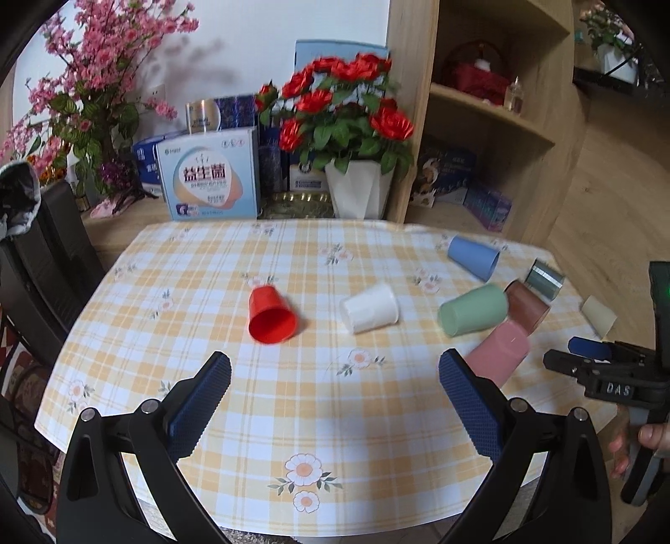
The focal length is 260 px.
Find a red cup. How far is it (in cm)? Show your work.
Location: (273, 322)
Edges: (273, 286), (273, 343)
Span in pixels = 343 - 286 = 57 px
Real span ≈ 7.9 cm
Depth = focal length * real span / span in pixels = 260 * 7.9 / 57 = 36.0 cm
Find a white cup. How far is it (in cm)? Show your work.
Location: (373, 309)
Edges: (363, 291), (374, 328)
Span in pixels = sqrt((374 - 363)^2 + (328 - 291)^2) = 39 px
Real span ≈ 5.4 cm
Depth = focal length * real span / span in pixels = 260 * 5.4 / 39 = 36.0 cm
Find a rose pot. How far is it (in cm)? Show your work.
Location: (359, 193)
Edges: (329, 189), (388, 189)
Span in pixels = 388 - 329 = 59 px
Real span ≈ 13.7 cm
Depth = focal length * real span / span in pixels = 260 * 13.7 / 59 = 60.4 cm
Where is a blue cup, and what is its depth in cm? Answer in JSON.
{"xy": [475, 257], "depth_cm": 46.4}
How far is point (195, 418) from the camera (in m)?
0.07
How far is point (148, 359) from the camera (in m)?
0.29
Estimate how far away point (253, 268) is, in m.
0.46
